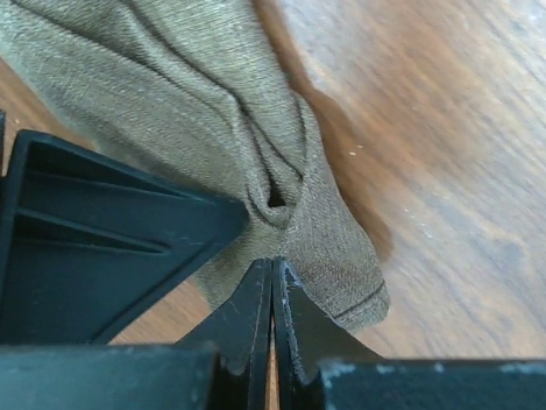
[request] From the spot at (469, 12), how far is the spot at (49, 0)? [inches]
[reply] 4.9 in
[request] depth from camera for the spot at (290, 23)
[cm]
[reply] 15.3 cm
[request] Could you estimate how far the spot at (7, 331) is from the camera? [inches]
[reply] 4.6 in
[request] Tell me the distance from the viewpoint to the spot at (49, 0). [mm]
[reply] 134 mm
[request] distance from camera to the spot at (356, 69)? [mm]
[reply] 153 mm
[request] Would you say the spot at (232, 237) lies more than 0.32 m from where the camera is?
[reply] No
